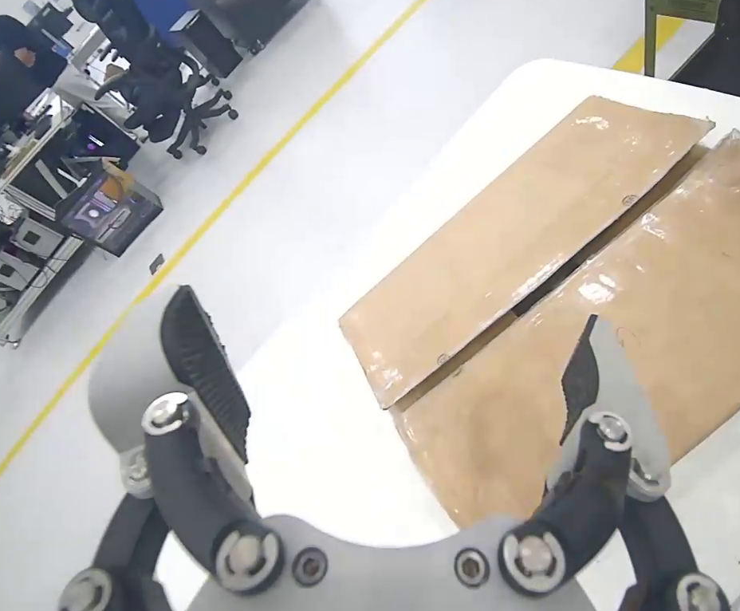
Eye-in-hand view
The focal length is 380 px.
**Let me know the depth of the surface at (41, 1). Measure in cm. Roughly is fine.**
~383 centimetres

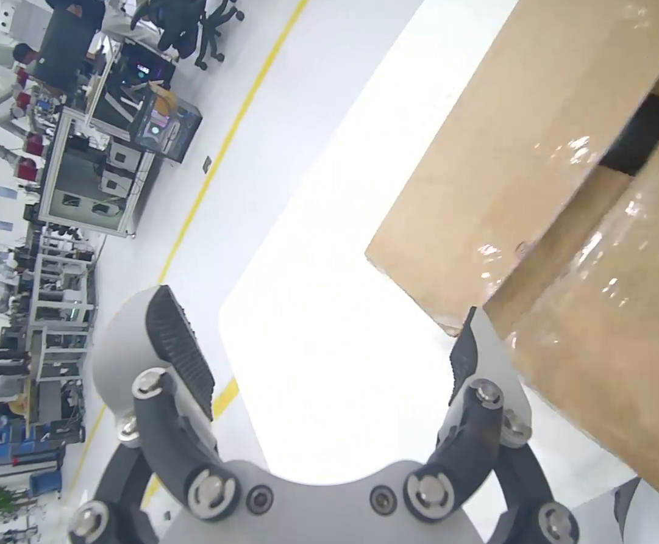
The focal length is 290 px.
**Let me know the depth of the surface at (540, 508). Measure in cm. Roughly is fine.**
~6 centimetres

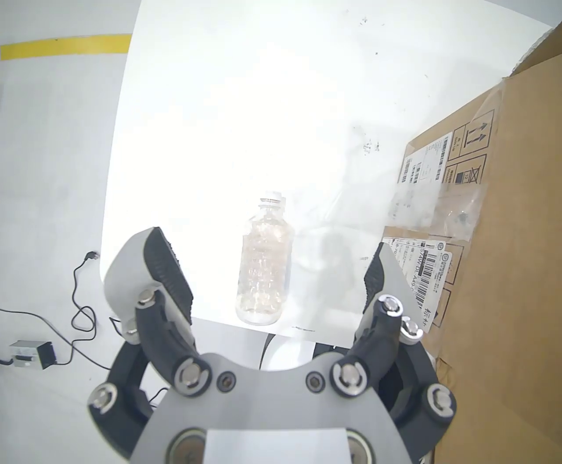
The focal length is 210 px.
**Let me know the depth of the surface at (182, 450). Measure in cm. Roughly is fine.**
~5 centimetres

